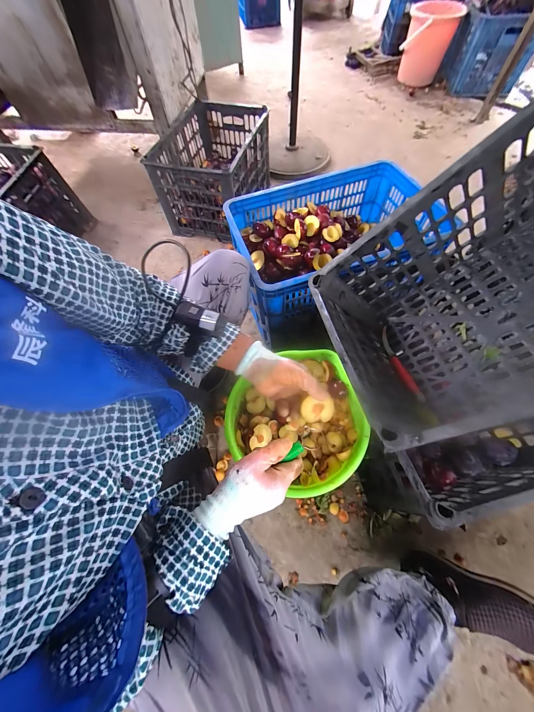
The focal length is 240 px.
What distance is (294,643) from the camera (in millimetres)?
258

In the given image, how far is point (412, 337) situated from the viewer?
1.891ft

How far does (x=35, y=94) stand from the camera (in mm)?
859

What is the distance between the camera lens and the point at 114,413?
0.25 m

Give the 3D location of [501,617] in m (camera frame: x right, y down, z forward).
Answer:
(0.391, 0.437, 0.403)

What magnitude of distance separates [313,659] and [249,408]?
13.28 inches

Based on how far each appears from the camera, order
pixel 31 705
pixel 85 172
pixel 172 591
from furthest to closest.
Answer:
pixel 85 172 > pixel 172 591 > pixel 31 705

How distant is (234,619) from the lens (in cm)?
26.1

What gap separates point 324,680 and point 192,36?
1851 millimetres

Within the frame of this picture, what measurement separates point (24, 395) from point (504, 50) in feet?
7.83

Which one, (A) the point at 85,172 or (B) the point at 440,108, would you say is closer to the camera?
(A) the point at 85,172

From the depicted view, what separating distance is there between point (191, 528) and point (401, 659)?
33.2 cm

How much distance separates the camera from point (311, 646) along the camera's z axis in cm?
26.6

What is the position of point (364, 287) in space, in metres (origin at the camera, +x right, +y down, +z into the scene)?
(0.219, -0.155, 0.543)

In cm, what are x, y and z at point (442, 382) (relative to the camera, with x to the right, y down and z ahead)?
(37.9, 5.8, 52.2)

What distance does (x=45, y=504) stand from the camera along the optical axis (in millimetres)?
179

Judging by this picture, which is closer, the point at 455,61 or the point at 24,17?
the point at 24,17

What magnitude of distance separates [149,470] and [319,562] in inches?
20.42

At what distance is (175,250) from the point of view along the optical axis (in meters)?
1.04

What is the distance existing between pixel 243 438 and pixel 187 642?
0.836 feet

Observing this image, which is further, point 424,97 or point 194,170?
point 424,97

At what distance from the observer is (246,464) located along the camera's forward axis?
309mm

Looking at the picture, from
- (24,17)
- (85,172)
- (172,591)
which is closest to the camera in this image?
(172,591)
